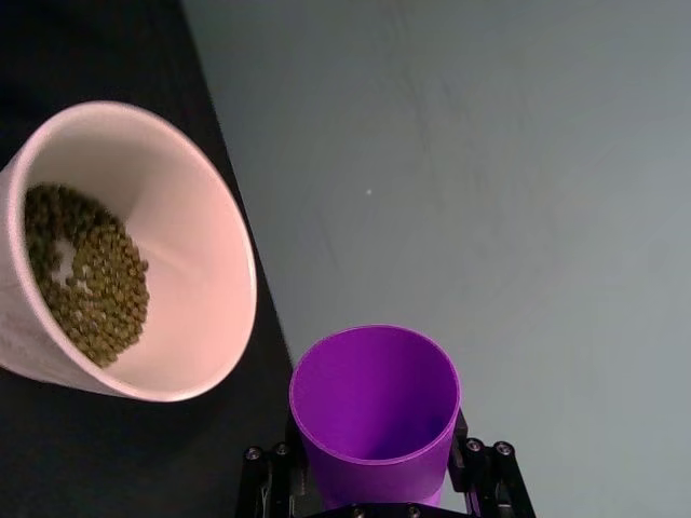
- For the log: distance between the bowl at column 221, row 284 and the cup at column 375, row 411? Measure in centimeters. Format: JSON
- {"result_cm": 12.9}
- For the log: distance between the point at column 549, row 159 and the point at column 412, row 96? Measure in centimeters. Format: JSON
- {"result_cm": 21.0}
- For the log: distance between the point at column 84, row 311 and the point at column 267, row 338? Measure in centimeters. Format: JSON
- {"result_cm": 18.3}
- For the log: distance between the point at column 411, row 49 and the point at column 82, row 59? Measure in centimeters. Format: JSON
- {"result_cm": 46.6}
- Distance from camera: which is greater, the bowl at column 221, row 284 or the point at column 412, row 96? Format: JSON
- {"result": "point at column 412, row 96"}
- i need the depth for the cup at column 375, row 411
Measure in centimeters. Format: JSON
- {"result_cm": 16.4}
